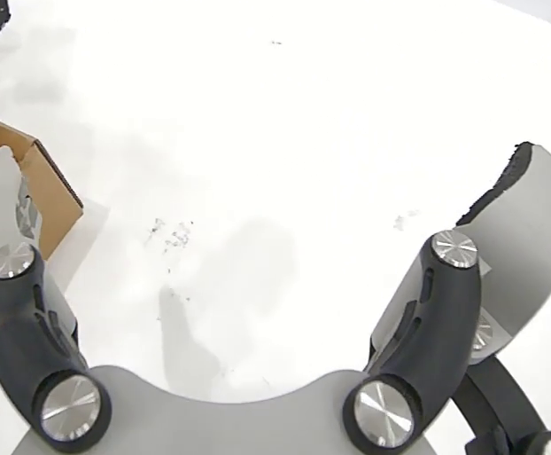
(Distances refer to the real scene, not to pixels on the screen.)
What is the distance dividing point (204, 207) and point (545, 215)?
8.19 inches

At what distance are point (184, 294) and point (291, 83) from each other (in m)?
0.16

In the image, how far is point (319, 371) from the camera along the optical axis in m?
0.24

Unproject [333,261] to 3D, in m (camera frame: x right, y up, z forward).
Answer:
(0.030, -0.022, 0.260)

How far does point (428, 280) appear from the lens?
0.262 feet

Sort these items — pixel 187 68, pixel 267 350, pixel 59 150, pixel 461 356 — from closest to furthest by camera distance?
pixel 461 356 < pixel 267 350 < pixel 59 150 < pixel 187 68

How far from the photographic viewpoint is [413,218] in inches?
10.74

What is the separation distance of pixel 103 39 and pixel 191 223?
0.17 meters

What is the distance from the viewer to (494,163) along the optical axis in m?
0.29

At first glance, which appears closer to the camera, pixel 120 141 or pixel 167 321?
pixel 167 321

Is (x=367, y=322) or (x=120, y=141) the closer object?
(x=367, y=322)

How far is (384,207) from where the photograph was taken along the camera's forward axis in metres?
0.27

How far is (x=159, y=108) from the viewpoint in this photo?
28.5cm

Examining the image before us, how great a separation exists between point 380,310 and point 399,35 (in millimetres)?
210

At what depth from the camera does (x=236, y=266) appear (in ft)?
0.84

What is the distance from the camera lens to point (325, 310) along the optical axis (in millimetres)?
251

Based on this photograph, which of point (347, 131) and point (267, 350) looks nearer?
point (267, 350)

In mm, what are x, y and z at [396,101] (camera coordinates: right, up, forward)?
(83, 85, 301)

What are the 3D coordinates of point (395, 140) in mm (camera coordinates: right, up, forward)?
(78, 54, 291)

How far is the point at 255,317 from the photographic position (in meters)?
0.25

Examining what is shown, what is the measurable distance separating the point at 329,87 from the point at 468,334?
0.25 m

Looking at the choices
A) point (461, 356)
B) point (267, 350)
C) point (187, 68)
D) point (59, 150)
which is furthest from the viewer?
point (187, 68)

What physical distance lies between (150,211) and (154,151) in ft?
0.14
